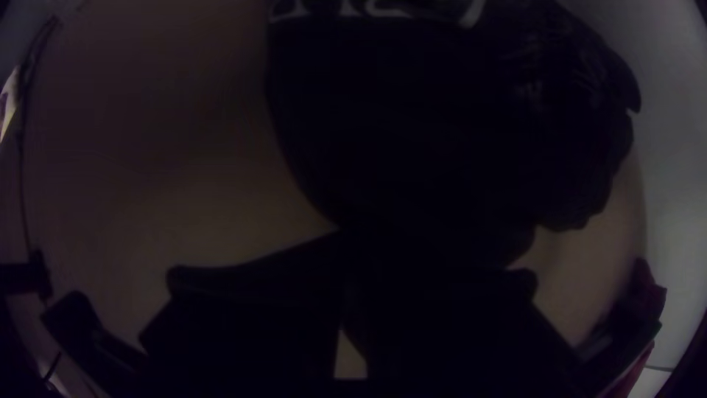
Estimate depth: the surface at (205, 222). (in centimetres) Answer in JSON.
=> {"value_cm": 11.2}
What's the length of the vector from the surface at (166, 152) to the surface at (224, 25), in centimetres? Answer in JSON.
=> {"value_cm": 9.0}
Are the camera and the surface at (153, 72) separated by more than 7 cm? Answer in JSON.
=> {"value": true}
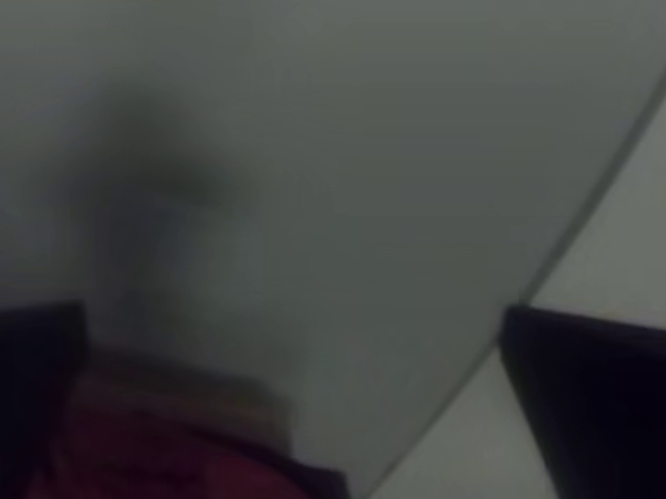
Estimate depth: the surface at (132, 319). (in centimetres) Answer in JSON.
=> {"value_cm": 78.1}
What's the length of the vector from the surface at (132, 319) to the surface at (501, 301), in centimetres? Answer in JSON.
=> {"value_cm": 47.2}
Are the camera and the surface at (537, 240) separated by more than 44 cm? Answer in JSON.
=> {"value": true}
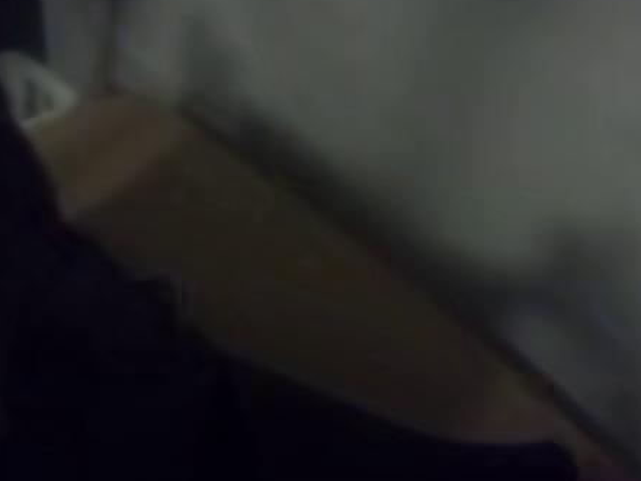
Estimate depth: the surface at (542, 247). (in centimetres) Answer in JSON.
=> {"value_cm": 60.7}
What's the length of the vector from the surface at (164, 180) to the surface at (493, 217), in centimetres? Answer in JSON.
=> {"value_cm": 46.5}
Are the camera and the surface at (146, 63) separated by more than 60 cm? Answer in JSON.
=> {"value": true}
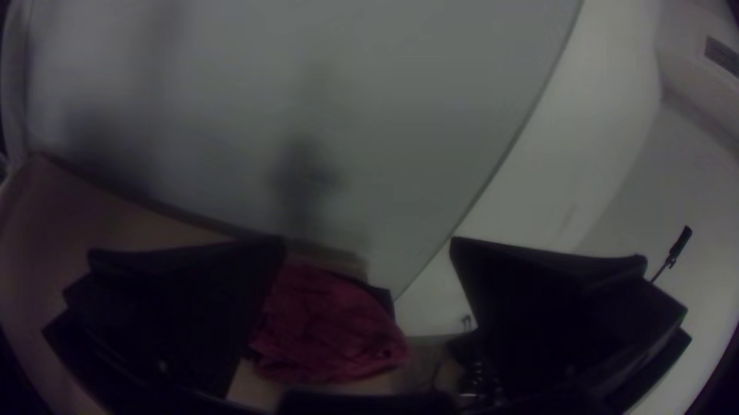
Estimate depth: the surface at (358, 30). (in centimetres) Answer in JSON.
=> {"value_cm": 48.5}
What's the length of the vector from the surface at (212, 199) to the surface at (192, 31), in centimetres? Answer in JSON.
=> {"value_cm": 44.9}
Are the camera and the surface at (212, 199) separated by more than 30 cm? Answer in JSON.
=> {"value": true}
